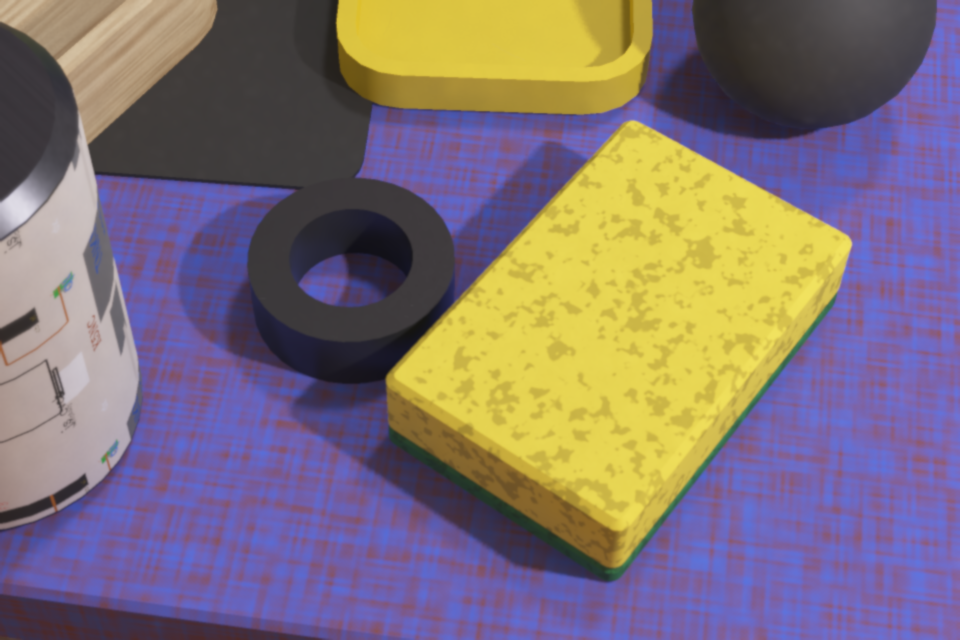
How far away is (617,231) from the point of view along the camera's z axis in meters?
0.472

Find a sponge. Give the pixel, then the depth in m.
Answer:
[616, 346], 0.451 m

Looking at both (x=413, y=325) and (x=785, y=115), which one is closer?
(x=413, y=325)

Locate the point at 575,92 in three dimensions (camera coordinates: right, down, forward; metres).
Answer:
(0.027, -0.064, 0.523)

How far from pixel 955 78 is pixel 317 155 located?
18.8 centimetres

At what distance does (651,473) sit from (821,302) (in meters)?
0.078

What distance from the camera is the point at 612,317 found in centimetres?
45.6

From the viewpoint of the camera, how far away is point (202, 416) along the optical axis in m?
0.470

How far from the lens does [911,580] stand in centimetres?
44.6

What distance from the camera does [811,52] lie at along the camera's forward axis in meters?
0.484

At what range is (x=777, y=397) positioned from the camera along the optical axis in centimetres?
47.6

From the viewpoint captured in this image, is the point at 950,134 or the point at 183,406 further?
the point at 950,134

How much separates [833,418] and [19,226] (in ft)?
0.701

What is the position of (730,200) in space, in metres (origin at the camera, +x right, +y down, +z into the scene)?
(0.065, -0.031, 0.478)

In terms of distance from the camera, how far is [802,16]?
0.481m

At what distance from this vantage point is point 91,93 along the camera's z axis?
1.673 feet

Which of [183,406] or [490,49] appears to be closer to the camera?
[183,406]

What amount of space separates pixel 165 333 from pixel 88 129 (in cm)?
7.1
